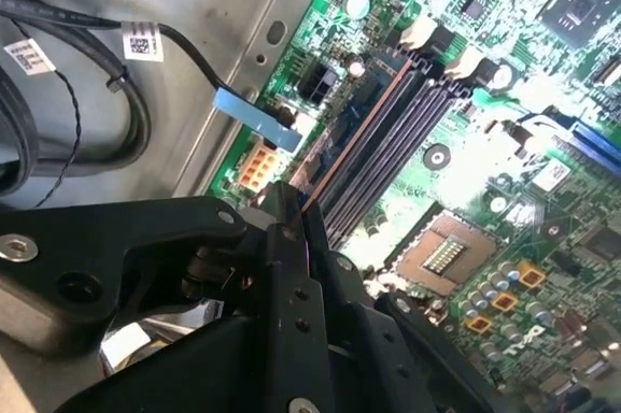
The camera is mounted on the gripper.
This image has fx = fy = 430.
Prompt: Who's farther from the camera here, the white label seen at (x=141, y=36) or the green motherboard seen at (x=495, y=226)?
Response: When the white label seen at (x=141, y=36) and the green motherboard seen at (x=495, y=226) are compared by camera distance, the farther is the green motherboard.

